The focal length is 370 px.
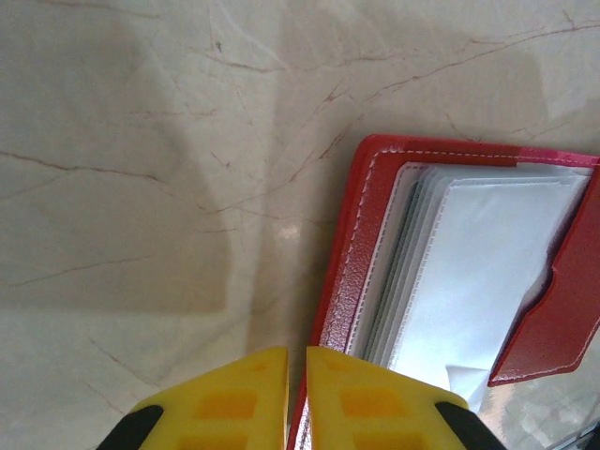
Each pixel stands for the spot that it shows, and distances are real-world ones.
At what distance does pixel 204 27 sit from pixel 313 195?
0.134ft

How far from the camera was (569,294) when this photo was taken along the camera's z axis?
15.0cm

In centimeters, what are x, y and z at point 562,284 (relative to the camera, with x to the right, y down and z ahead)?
(10.6, 2.3, 14.4)

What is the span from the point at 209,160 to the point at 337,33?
35mm

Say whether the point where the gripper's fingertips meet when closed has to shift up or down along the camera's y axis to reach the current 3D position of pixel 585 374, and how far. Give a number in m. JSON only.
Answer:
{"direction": "down", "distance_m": 0.060}

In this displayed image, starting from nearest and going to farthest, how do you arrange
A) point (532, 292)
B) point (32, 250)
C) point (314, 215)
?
point (32, 250)
point (314, 215)
point (532, 292)

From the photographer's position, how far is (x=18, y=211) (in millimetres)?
61

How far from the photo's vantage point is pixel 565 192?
108 mm

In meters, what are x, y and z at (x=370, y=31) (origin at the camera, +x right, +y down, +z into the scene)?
(0.016, -0.040, 0.075)

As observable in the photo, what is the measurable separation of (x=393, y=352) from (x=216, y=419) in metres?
0.06

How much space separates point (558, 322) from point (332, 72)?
15.1 cm

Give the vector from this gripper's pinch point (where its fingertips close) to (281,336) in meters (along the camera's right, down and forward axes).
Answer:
(-0.004, -0.005, 0.008)

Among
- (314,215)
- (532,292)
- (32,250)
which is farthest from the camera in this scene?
(532,292)

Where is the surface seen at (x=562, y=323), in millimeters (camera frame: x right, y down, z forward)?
(116, 42, 158)

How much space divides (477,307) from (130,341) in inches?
3.87

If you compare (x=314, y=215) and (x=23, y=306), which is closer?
(x=23, y=306)

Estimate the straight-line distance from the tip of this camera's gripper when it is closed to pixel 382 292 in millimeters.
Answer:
29

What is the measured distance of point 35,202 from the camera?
6.2cm

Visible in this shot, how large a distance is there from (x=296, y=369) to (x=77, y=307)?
0.06m

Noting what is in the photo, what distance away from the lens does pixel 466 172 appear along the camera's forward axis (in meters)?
0.09

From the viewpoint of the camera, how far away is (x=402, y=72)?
0.08 m

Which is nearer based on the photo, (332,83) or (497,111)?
(332,83)

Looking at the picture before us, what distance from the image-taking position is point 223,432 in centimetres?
5.8

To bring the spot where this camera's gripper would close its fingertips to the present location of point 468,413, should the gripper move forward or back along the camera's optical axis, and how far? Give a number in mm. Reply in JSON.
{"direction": "back", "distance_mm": 33}

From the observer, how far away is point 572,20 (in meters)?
0.10

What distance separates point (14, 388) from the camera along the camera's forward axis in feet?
0.24

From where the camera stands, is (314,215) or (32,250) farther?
(314,215)
